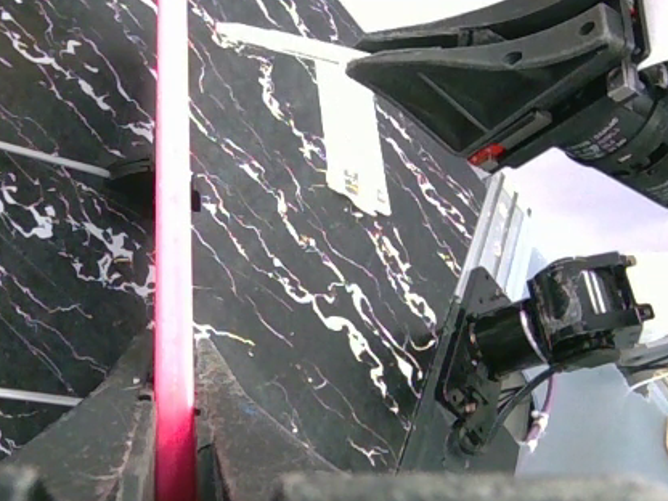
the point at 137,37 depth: 0.524 meters
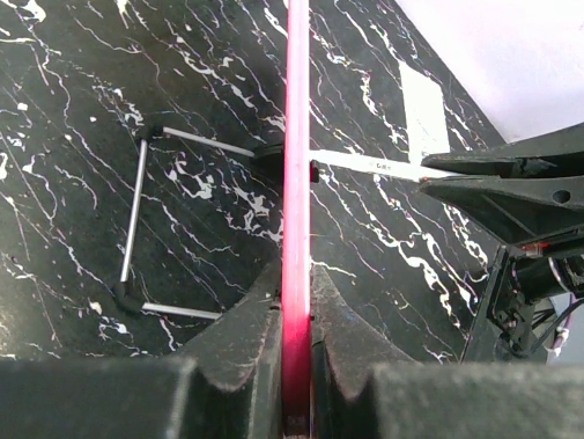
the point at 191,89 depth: 0.454 meters
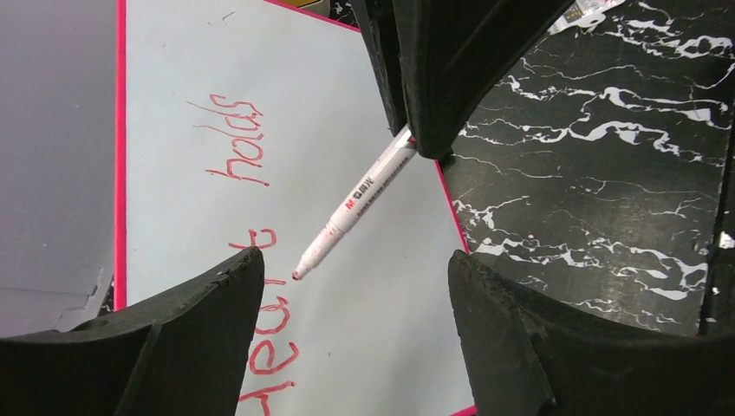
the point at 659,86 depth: 0.380 meters
